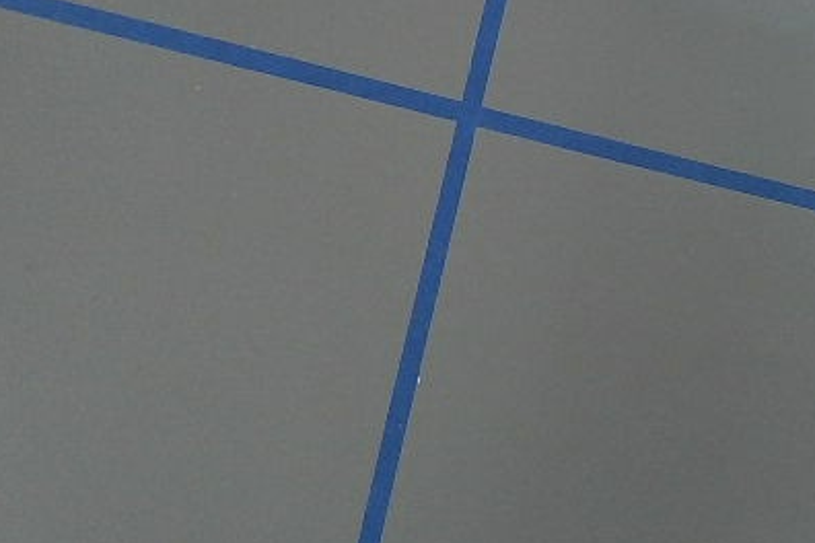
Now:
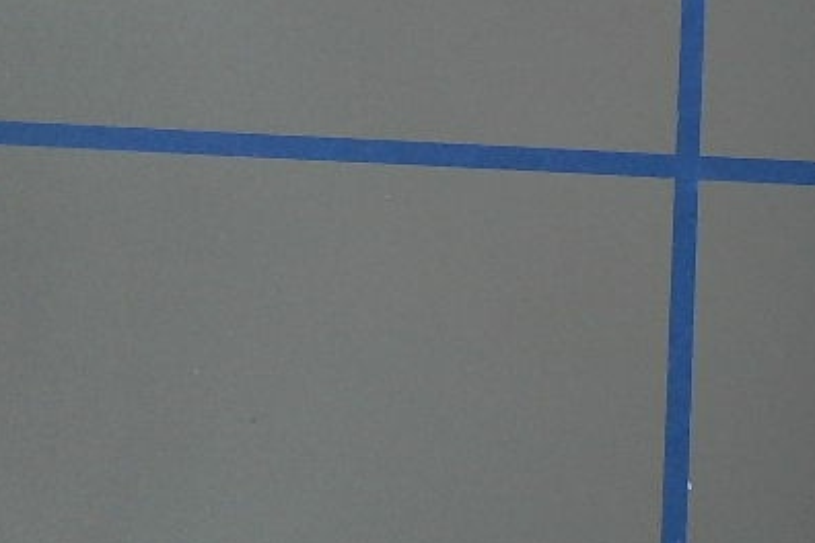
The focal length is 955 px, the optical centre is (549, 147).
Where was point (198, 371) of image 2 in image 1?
out of view
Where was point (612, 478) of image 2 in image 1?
[353, 364]
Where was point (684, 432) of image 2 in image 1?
[422, 335]
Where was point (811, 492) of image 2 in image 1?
[517, 398]
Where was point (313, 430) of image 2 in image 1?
[86, 285]
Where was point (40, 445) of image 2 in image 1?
out of view
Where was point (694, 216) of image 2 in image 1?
[467, 156]
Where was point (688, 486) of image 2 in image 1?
[417, 380]
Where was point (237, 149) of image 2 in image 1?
[57, 14]
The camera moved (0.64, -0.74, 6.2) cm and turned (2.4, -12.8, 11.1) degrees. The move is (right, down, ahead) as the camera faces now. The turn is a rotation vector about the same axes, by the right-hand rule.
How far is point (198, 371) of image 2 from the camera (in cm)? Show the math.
Same point in image 1: out of view, so can't triangulate
Depth by eye ≈ 39.2 cm
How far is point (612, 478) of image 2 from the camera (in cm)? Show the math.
Same point in image 1: (353, 364)
Lens distortion: small
With the camera's turn undone = (353, 364) rotated by (-2.4, 12.8, -11.1) degrees = (616, 416)
Disparity in y = 416 − 478 = -62 px
Pixels from centre = 416 − 147 = 269 px
Depth = (focal length × move down − pixels from centre × move ahead) / disparity = (955 × (-0.74) − 269 × 6.2) / (-62) = (-706.7 − 1667.8) / (-62) = -2374.5 / (-62) = 38.3 cm
